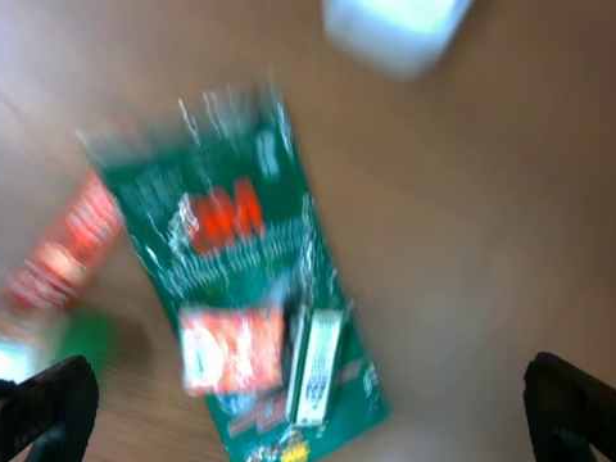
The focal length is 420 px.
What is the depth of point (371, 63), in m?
0.339
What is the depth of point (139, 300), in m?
0.315
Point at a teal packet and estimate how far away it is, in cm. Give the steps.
Pixel: (199, 167)
Opposite edges: (164, 308), (326, 251)
Size in pixels = √((326 - 164)² + (308 - 251)²) = 172 px
Actual size ≈ 13.2 cm
Distance = focal length × actual size / size in pixels = 420 × 13.2 / 172 = 32.2 cm
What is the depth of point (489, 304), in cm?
38.2
